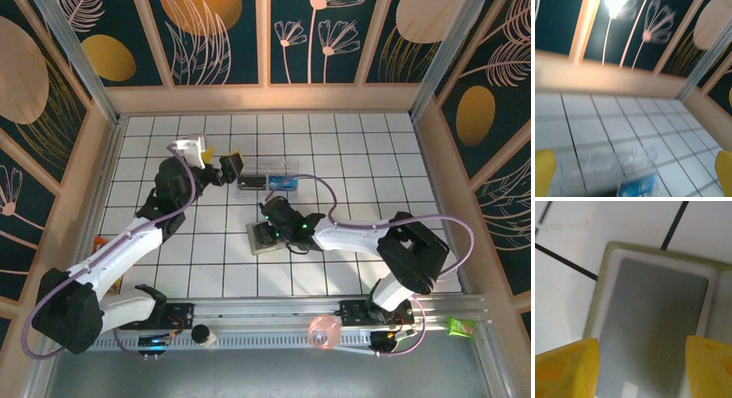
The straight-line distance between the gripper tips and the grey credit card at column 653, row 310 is 3.5 cm.
